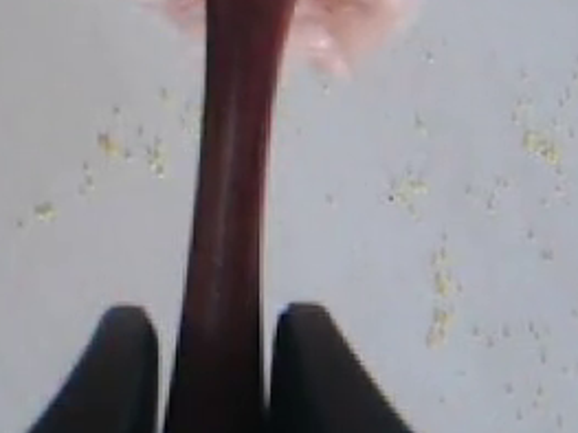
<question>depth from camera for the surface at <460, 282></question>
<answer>Roughly 0.335 meters.</answer>
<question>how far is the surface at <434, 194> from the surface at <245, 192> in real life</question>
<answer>Roughly 0.235 meters.</answer>
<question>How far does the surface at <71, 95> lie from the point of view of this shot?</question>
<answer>Roughly 0.292 meters.</answer>
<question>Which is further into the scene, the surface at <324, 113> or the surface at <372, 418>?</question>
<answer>The surface at <324, 113>.</answer>
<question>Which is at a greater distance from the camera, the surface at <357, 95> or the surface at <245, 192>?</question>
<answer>The surface at <357, 95>.</answer>
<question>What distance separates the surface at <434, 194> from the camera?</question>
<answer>Roughly 0.334 meters.</answer>
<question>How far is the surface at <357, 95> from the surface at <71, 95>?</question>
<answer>Roughly 0.087 meters.</answer>
